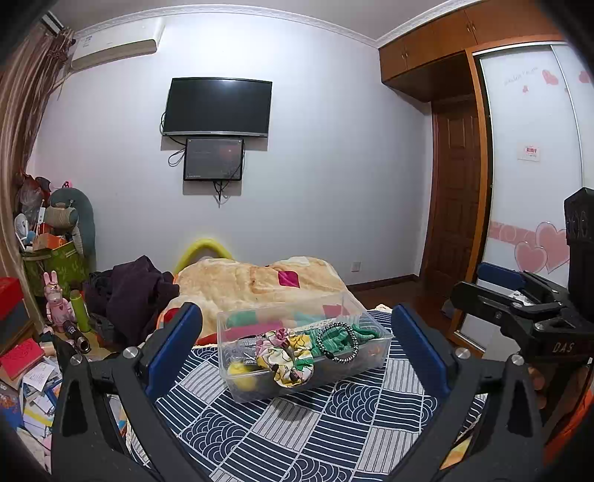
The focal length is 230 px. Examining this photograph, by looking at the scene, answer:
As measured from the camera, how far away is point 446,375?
0.060m

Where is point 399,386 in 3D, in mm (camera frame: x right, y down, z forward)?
(163, 235, 284)

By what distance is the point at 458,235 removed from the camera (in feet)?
5.884

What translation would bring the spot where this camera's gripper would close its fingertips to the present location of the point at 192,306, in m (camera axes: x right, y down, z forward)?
(-0.053, -0.001, -0.027)

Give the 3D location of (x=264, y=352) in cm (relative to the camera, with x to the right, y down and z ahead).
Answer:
(-4.1, 14.1, 26.0)

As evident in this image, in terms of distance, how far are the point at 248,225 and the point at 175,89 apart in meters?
1.143

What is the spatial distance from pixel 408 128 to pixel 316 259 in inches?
71.85

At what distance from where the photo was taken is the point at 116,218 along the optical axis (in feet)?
4.082

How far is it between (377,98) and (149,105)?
6.275 ft

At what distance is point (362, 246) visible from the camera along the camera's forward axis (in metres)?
2.015

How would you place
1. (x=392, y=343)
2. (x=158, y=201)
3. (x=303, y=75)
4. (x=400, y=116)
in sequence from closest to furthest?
1. (x=392, y=343)
2. (x=158, y=201)
3. (x=303, y=75)
4. (x=400, y=116)

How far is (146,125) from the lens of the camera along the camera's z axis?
117.9 centimetres

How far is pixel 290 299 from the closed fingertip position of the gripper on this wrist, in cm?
65.6

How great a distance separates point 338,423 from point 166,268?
159.3 centimetres

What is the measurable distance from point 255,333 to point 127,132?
1620mm

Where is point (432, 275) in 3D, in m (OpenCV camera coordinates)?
(1.445, 0.382, 2.112)

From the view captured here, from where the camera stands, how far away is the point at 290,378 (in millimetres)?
233

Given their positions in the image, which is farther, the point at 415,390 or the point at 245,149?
the point at 245,149

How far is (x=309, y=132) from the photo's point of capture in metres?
1.608

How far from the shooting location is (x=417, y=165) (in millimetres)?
2063

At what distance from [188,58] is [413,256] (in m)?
2.845

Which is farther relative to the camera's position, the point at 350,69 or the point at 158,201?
the point at 350,69

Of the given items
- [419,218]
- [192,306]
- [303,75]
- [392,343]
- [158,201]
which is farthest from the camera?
[419,218]

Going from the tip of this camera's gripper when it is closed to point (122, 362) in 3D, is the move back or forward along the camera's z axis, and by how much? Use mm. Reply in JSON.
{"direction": "back", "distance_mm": 72}

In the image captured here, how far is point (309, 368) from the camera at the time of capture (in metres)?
0.245

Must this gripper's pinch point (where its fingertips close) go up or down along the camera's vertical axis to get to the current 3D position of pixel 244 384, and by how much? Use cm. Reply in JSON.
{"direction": "down", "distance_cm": 15.8}

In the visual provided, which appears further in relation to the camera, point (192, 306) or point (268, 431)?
point (268, 431)
